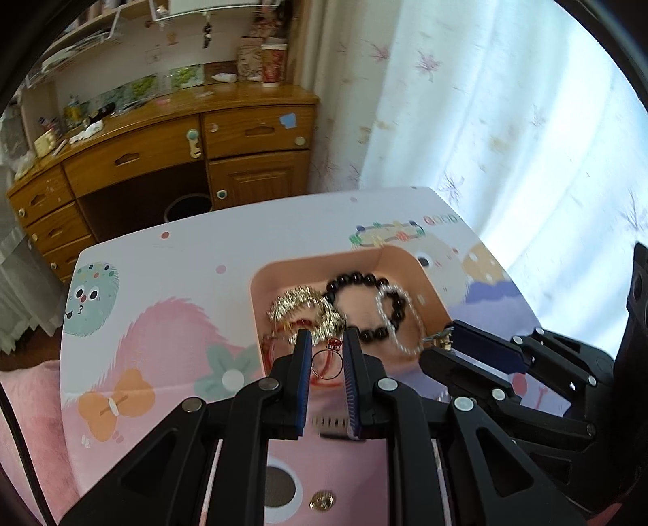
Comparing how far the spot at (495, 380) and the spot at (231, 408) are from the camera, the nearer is the spot at (231, 408).
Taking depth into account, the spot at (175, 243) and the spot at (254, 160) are 0.521 meters apart.
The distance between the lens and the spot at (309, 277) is 0.268 meters.
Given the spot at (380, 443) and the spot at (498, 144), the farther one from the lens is the spot at (498, 144).
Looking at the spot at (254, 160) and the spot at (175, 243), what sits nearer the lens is the spot at (175, 243).
